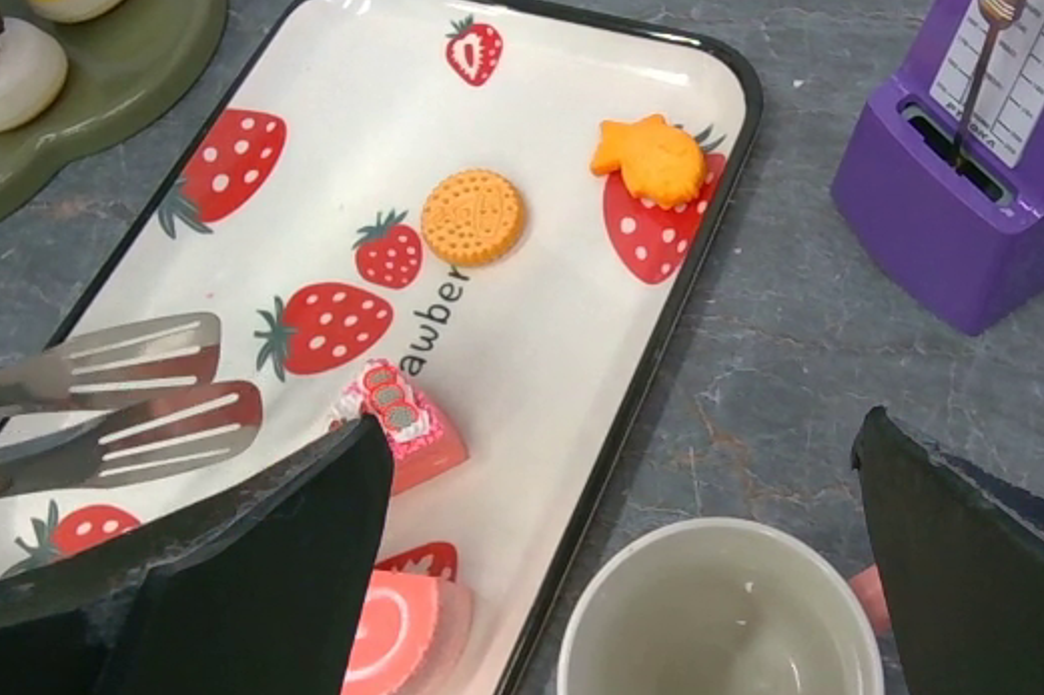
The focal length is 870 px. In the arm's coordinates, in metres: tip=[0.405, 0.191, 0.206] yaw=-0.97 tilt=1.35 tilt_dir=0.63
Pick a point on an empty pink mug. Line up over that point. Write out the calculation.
Empty pink mug: at (722, 675)
Spot straight below the gripper: (664, 554)
Error right in the image ≈ 0.013 m
Error up in the image ≈ -0.025 m
Image right, in the arm's axes = (cos(yaw), sin(yaw)) = (cos(-0.97), sin(-0.97)) = (0.565, -0.825)
Image up, in the arm's axes = (-sin(yaw), cos(yaw)) = (0.825, 0.565)
Move = error right · image right + error up · image up = 0.013 · (0.565, -0.825) + (-0.025) · (0.825, 0.565) = (-0.013, -0.025) m
Target = tip + move = (0.405, 0.191) + (-0.013, -0.025) = (0.392, 0.166) m
Length of the move = √((-0.013)² + (-0.025)²) = 0.028 m
Lined up to begin with (within 0.02 m)? 0.028 ≥ 0.02, so no
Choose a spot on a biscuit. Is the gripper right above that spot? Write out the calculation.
Biscuit: at (473, 217)
Spot straight below the gripper: (664, 554)
Error right in the image ≈ -0.091 m
Error up in the image ≈ 0.174 m
Image right, in the arm's axes = (cos(yaw), sin(yaw)) = (cos(-0.97), sin(-0.97)) = (0.565, -0.825)
Image up, in the arm's axes = (-sin(yaw), cos(yaw)) = (0.825, 0.565)
Move = error right · image right + error up · image up = -0.091 · (0.565, -0.825) + 0.174 · (0.825, 0.565) = (0.092, 0.173) m
Target = tip + move = (0.405, 0.191) + (0.092, 0.173) = (0.497, 0.364) m
Length of the move = √(0.092² + 0.173²) = 0.196 m
Lined up (within 0.02 m)? 0.196 ≥ 0.02, so no
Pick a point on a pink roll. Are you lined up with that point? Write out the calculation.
Pink roll: at (387, 639)
Spot straight below the gripper: (664, 554)
Error right in the image ≈ -0.099 m
Error up in the image ≈ -0.012 m
Image right, in the arm's axes = (cos(yaw), sin(yaw)) = (cos(-0.97), sin(-0.97)) = (0.565, -0.825)
Image up, in the arm's axes = (-sin(yaw), cos(yaw)) = (0.825, 0.565)
Move = error right · image right + error up · image up = -0.099 · (0.565, -0.825) + (-0.012) · (0.825, 0.565) = (-0.066, 0.075) m
Target = tip + move = (0.405, 0.191) + (-0.066, 0.075) = (0.339, 0.266) m
Length of the move = √((-0.066)² + 0.075²) = 0.100 m
Lined up (within 0.02 m)? 0.100 ≥ 0.02, so no
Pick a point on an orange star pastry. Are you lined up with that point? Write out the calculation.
Orange star pastry: at (652, 159)
Spot straight below the gripper: (664, 554)
Error right in the image ≈ -0.008 m
Error up in the image ≈ 0.191 m
Image right, in the arm's axes = (cos(yaw), sin(yaw)) = (cos(-0.97), sin(-0.97)) = (0.565, -0.825)
Image up, in the arm's axes = (-sin(yaw), cos(yaw)) = (0.825, 0.565)
Move = error right · image right + error up · image up = -0.008 · (0.565, -0.825) + 0.191 · (0.825, 0.565) = (0.153, 0.115) m
Target = tip + move = (0.405, 0.191) + (0.153, 0.115) = (0.558, 0.306) m
Length of the move = √(0.153² + 0.115²) = 0.191 m
Lined up (within 0.02 m)? 0.191 ≥ 0.02, so no
